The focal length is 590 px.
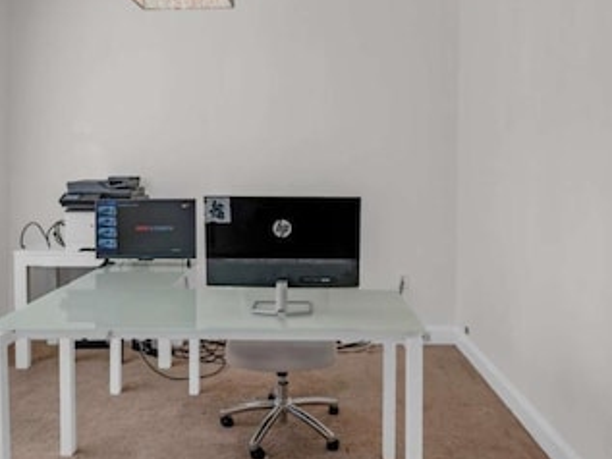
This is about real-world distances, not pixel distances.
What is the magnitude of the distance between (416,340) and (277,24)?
2.74 m

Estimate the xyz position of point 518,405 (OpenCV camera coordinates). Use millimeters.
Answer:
(1042, 857, 3020)

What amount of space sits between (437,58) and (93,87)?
2436 millimetres

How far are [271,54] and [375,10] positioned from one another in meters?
0.80

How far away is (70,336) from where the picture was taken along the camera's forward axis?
2092 mm

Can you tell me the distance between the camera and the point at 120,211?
10.4 feet

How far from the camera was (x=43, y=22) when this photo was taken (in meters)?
4.04

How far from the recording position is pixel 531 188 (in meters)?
2.80

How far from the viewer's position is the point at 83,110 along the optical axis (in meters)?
4.10

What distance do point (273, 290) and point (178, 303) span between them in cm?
44

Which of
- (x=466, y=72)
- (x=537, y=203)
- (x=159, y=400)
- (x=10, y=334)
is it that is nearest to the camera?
(x=10, y=334)

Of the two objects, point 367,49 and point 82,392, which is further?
point 367,49

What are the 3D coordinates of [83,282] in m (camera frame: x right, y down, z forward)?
(-1.07, 0.25, 2.84)

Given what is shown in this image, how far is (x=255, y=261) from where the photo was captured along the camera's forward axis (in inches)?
89.5

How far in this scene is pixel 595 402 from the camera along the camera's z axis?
2247mm

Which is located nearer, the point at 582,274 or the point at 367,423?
the point at 582,274

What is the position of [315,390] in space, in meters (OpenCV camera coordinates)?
(0.05, 0.90, 3.44)

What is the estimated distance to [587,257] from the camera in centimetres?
227

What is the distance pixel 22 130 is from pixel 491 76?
3184 mm

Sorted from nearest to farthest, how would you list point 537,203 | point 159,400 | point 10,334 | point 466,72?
point 10,334 → point 537,203 → point 159,400 → point 466,72

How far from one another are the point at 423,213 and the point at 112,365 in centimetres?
225

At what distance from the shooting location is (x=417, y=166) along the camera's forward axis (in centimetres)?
414

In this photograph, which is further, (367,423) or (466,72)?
(466,72)
